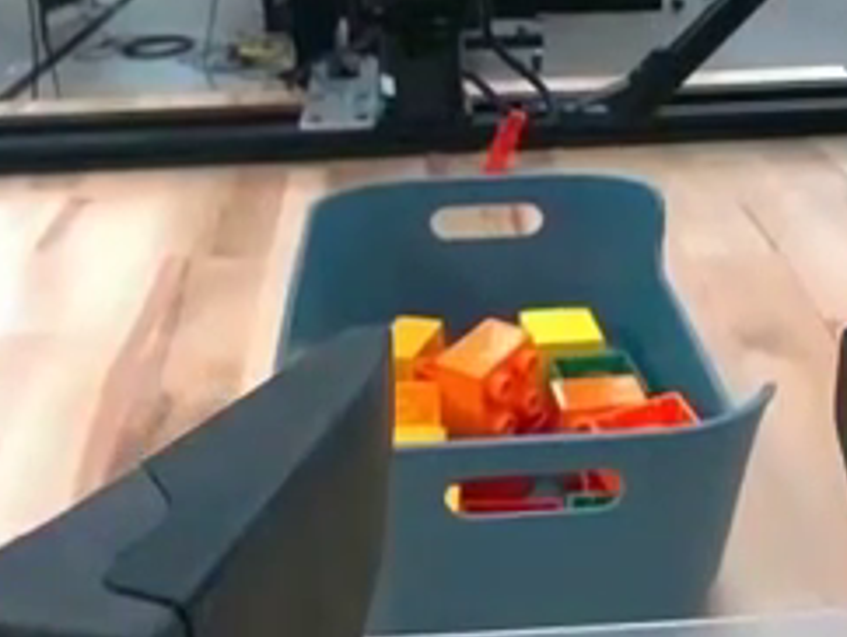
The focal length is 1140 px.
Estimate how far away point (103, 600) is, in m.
0.06
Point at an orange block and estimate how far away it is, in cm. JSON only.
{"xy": [481, 372], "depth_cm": 41.4}
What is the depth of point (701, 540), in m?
0.36
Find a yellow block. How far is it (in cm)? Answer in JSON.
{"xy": [418, 323], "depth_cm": 45.5}
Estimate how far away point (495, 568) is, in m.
0.35
